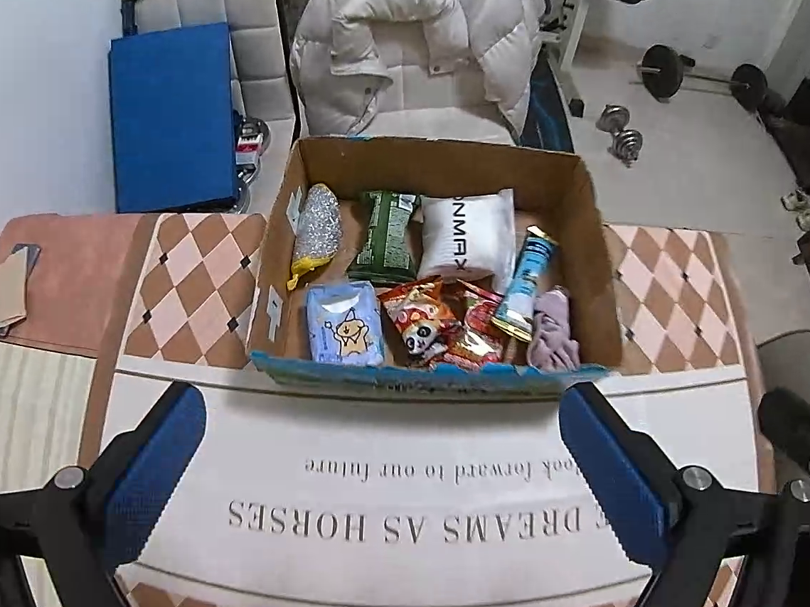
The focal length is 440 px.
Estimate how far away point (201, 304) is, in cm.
49.2
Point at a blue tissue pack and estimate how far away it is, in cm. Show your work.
Location: (343, 326)
Endpoints: (307, 331), (380, 322)
Span in pixels = sqrt((380 - 307)^2 + (331 - 322)^2) = 74 px
Physical span ≈ 7.4 cm
Distance = focal length * physical span / span in pixels = 440 * 7.4 / 74 = 44.0 cm
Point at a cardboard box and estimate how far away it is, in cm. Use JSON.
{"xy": [594, 266], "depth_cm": 42.0}
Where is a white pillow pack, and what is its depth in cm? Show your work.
Location: (468, 237)
Endpoints: (422, 237), (516, 241)
Span in pixels = sqrt((516 - 422)^2 + (241 - 237)^2) = 94 px
Physical span ≈ 10.7 cm
Distance = focal length * physical span / span in pixels = 440 * 10.7 / 94 = 50.1 cm
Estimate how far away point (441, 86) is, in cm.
105.1
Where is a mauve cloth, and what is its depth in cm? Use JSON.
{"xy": [555, 333], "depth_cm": 41.5}
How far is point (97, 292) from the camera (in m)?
0.497
